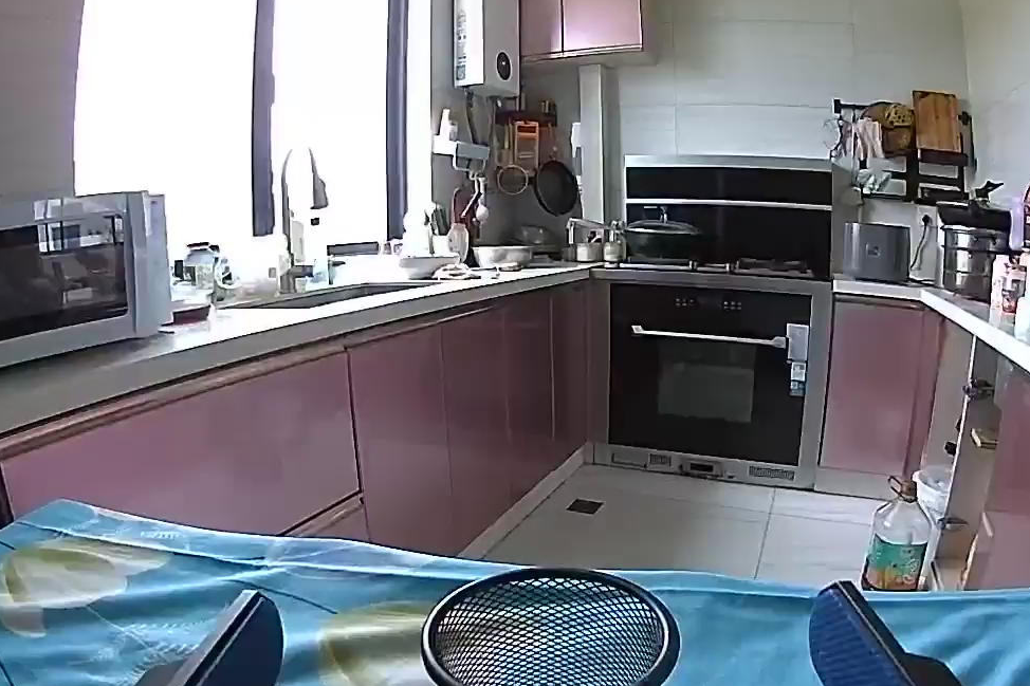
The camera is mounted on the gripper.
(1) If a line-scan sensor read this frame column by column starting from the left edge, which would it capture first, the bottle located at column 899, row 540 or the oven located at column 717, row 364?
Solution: The oven
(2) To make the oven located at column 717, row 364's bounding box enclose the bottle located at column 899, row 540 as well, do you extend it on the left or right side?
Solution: Right
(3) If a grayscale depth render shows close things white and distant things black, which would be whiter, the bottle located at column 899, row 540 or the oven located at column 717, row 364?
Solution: The bottle
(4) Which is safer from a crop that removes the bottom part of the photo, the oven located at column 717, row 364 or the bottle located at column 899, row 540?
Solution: The oven
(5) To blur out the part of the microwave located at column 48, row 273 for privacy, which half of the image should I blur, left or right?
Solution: Left
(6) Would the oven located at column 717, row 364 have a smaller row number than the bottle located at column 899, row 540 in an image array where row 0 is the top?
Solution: Yes
